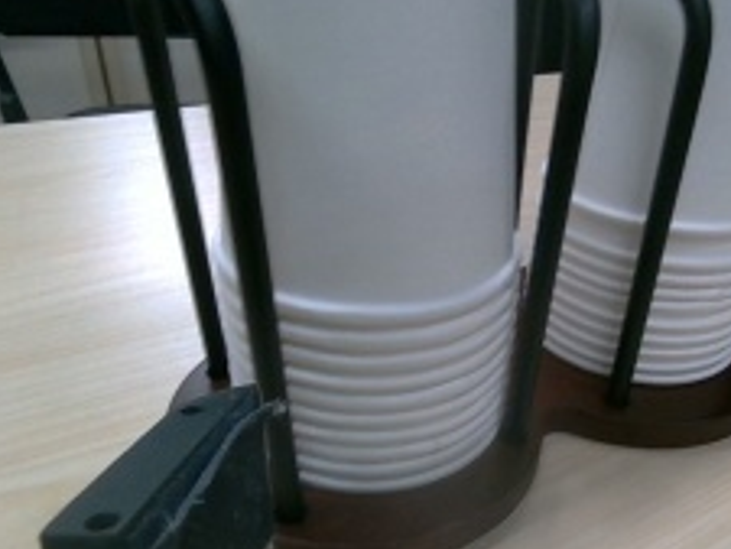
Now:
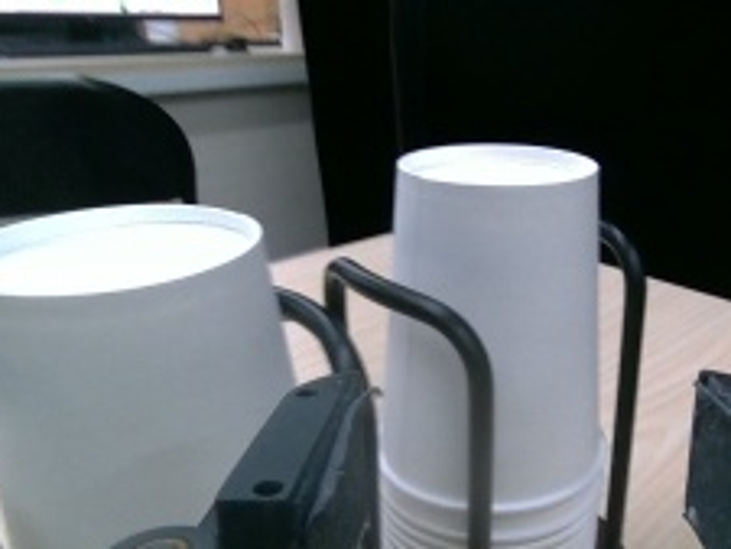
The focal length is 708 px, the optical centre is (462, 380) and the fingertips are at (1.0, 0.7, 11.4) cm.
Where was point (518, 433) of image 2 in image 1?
[715, 143]
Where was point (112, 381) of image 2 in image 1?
out of view
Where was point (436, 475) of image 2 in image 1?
[619, 187]
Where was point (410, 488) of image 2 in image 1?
[589, 203]
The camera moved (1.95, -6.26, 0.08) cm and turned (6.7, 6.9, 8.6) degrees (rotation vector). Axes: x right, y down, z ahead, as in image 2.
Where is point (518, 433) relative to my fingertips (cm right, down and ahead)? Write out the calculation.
In image 1: (715, 143)
Lens distortion: small
Without the rotation = (715, 143) rotated by (-6.7, -6.9, -8.6) degrees = (587, 211)
Disparity in y = 211 - 433 = -222 px
Pixels from centre = 211 - 380 = -169 px
Depth = (focal length * move down - pixels from centre * move ahead) / disparity = (708 * (-6.26) - (-169) * 0.08) / (-222) = (-4432.08 - (-13.52)) / (-222) = -4418.56 / (-222) = 19.9 cm
Right of the camera = (x - centre x) * depth / focal length = (518 - 462) * 19.9 / 708 = 1.6 cm
Down from the camera = (y - centre y) * depth / focal length = (433 - 380) * 19.9 / 708 = 1.5 cm
Offset = (right, down, depth) - fingertips = (1.6, 1.5, 19.9) - (1.0, 0.7, 11.4) = (0.6, 0.8, 8.5) cm
Between the fingers? no
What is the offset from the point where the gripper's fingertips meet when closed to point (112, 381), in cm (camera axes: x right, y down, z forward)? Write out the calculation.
In image 1: out of view, so can't triangulate
Estimated depth ≈ 11.5 cm
Right of the camera = (x - centre x) * depth / focal length = (112 - 462) * 11.5 / 708 = -5.7 cm
Down from the camera = (y - centre y) * depth / focal length = (381 - 380) * 11.5 / 708 = 0.0 cm
Offset = (right, down, depth) - fingertips = (-5.7, 0.0, 11.5) - (1.0, 0.7, 11.4) = (-6.7, -0.7, 0.1) cm
Between the fingers? no
